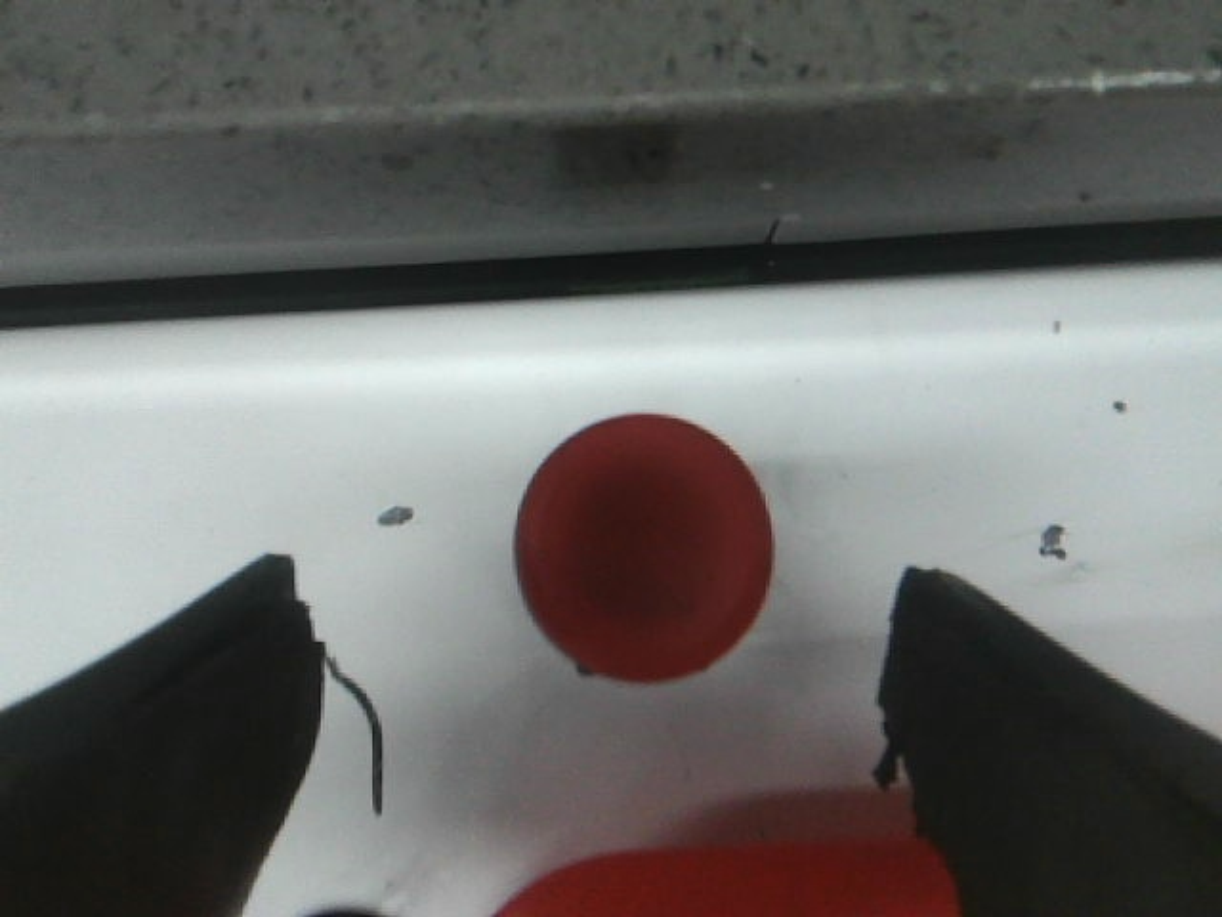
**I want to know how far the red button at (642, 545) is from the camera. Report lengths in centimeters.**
14.0

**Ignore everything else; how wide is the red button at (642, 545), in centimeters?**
3.8

